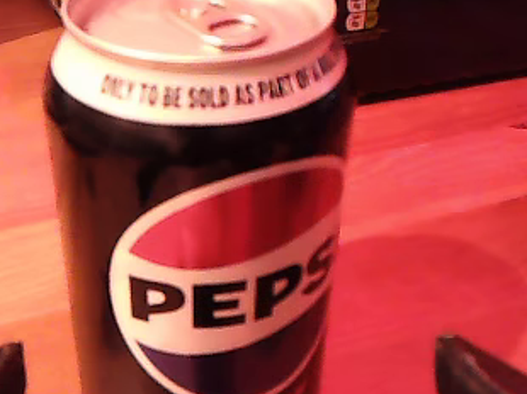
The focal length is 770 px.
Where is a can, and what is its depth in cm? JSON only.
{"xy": [199, 99], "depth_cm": 13.3}
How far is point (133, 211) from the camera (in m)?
0.14
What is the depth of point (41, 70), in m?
0.39
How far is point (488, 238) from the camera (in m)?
0.28
